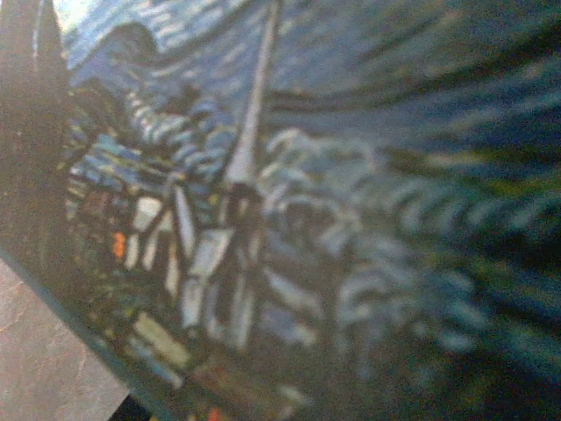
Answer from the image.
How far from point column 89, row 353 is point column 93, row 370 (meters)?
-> 0.009 m
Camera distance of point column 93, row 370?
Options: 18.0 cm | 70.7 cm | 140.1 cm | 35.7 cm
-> 18.0 cm
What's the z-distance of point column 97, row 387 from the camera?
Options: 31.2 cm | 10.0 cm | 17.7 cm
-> 17.7 cm
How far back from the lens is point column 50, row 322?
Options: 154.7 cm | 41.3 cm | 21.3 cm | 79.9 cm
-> 21.3 cm
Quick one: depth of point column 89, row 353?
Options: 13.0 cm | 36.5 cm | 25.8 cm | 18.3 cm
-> 18.3 cm
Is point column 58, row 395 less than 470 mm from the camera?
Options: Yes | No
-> Yes
